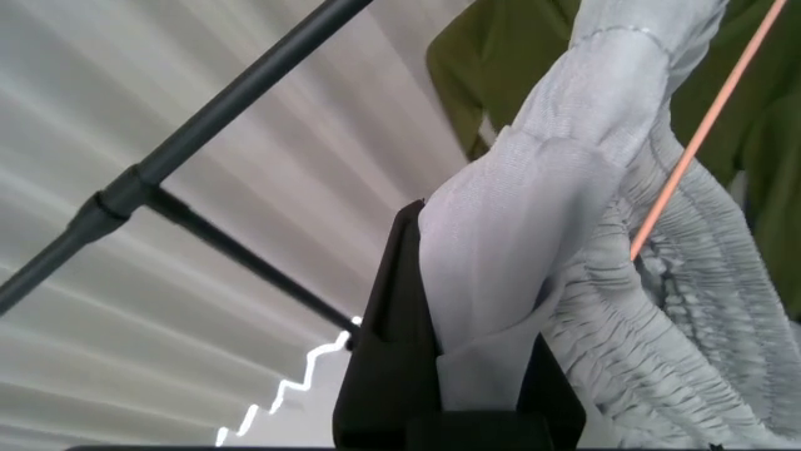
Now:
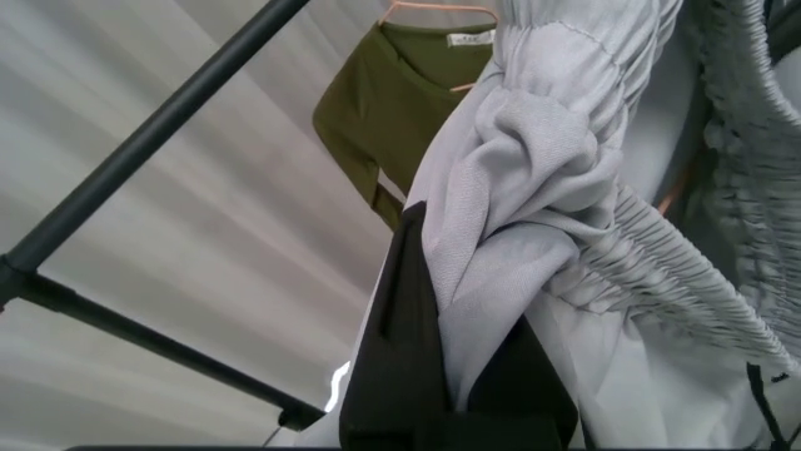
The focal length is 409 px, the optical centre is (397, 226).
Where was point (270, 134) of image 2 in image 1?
[365, 50]
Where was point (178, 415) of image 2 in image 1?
[242, 302]
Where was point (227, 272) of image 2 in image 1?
[302, 184]
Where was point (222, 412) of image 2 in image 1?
[279, 308]
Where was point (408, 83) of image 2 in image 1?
[548, 31]
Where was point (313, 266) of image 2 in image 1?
[383, 191]
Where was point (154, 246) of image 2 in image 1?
[239, 148]
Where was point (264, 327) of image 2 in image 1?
[328, 240]
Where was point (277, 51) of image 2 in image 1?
out of view
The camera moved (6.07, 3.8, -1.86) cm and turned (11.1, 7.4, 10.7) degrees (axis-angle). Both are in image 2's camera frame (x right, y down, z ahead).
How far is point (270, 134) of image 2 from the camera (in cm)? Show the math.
Same point in image 1: (365, 50)
Lens distortion: small
Without the rotation = (365, 50) rotated by (-11.1, -7.4, -10.7) degrees = (291, 148)
Parallax in x = 291 - 270 = 21 px
Pixels from centre = 291 - 397 = -106 px
Depth = (focal length * move right - pixels from centre * move ahead) / parallax = (409 * 6.07 - (-106) * (-1.86)) / 21 = (2482.63 - 197.16) / 21 = 2285.47 / 21 = 108.8 cm
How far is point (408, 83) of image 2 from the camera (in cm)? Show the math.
Same point in image 1: (548, 31)
Lens distortion: small
Without the rotation = (548, 31) rotated by (-11.1, -7.4, -10.7) degrees = (455, 108)
Parallax in x = 455 - 408 = 47 px
Pixels from centre = 455 - 397 = 58 px
Depth = (focal length * move right - pixels from centre * move ahead) / parallax = (409 * 6.07 - 58 * (-1.86)) / 47 = (2482.63 - (-107.88)) / 47 = 2590.51 / 47 = 55.1 cm
